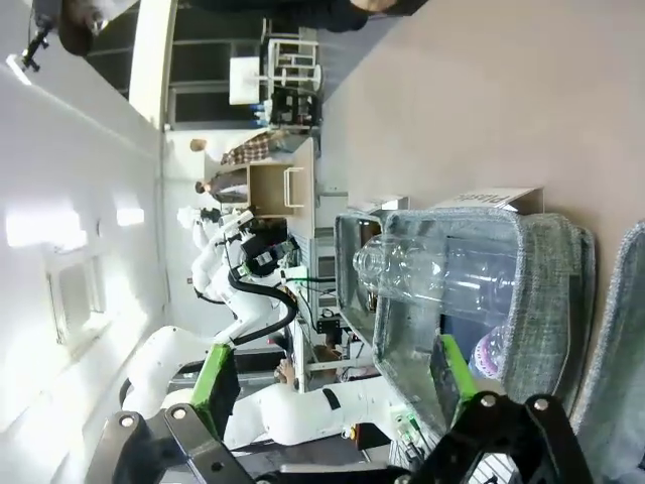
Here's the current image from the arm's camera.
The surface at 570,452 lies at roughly 0.072 m from the camera.
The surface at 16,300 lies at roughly 1.624 m from the camera.
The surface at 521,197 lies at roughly 0.330 m from the camera.
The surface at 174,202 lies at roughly 5.089 m from the camera.
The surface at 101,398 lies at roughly 2.515 m from the camera.
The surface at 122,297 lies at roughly 3.390 m from the camera.
